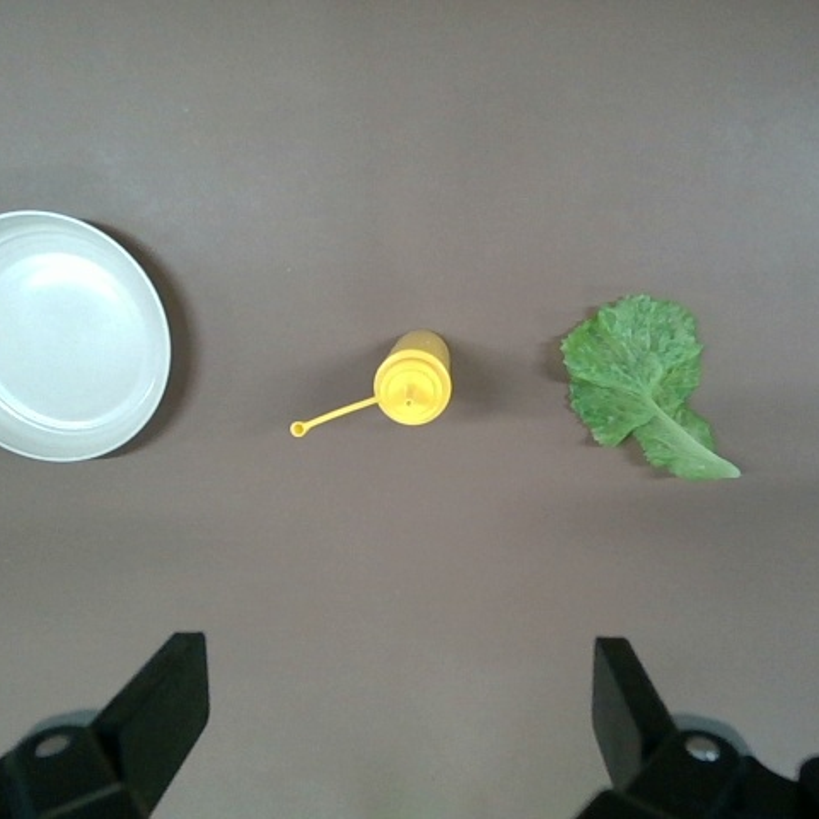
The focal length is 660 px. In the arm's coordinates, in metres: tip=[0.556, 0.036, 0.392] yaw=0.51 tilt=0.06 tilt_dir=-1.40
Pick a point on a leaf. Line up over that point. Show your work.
Leaf: pixel (628, 357)
Going straight down, the gripper lands at: (442, 401)
Offset right in the image ≈ 0.150 m
Offset up in the image ≈ 0.036 m
Image right, in the arm's axes = (cos(yaw), sin(yaw)) = (cos(0.51), sin(0.51)) = (0.873, 0.488)
Image up, in the arm's axes = (-sin(yaw), cos(yaw)) = (-0.488, 0.873)
Move = offset right * image right + offset up * image up = 0.150 * (0.873, 0.488) + 0.036 * (-0.488, 0.873) = (0.113, 0.105) m
Goal = tip + move = (0.556, 0.036) + (0.113, 0.105) = (0.669, 0.141) m
Distance to move = sqrt(0.113^2 + 0.105^2) = 0.154 m
Lined up already (within 0.02 m)? 0.154 >= 0.02, so no
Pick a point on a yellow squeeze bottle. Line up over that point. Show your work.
Yellow squeeze bottle: pixel (413, 384)
Going straight down, the gripper lands at: (442, 401)
Offset right in the image ≈ -0.013 m
Offset up in the image ≈ 0.035 m
Image right, in the arm's axes = (cos(yaw), sin(yaw)) = (cos(0.51), sin(0.51)) = (0.873, 0.488)
Image up, in the arm's axes = (-sin(yaw), cos(yaw)) = (-0.488, 0.873)
Move = offset right * image right + offset up * image up = -0.013 * (0.873, 0.488) + 0.035 * (-0.488, 0.873) = (-0.028, 0.024) m
Goal = tip + move = (0.556, 0.036) + (-0.028, 0.024) = (0.528, 0.060) m
Distance to move = sqrt((-0.028)^2 + 0.024^2) = 0.037 m
Lined up already (within 0.02 m)? 0.037 >= 0.02, so no
